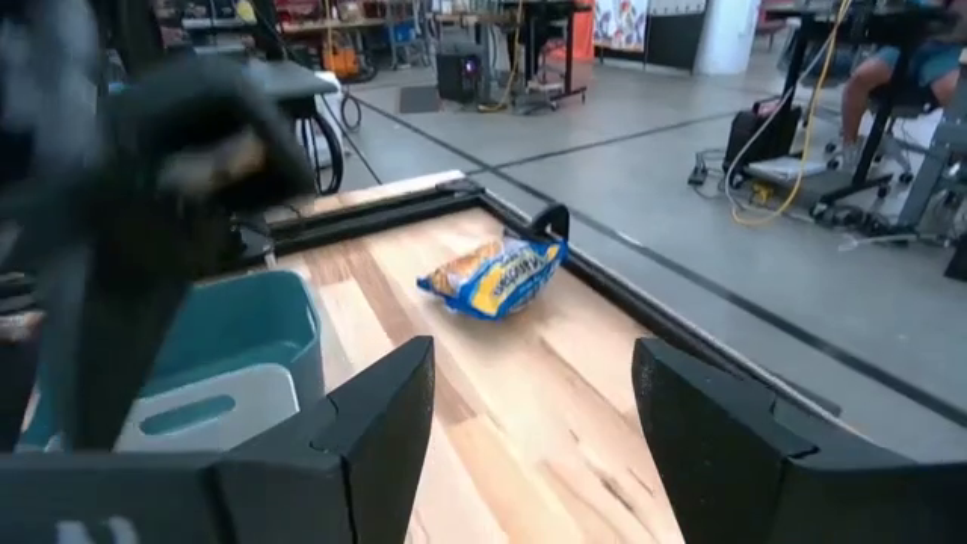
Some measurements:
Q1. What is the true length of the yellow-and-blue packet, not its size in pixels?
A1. 148 mm.

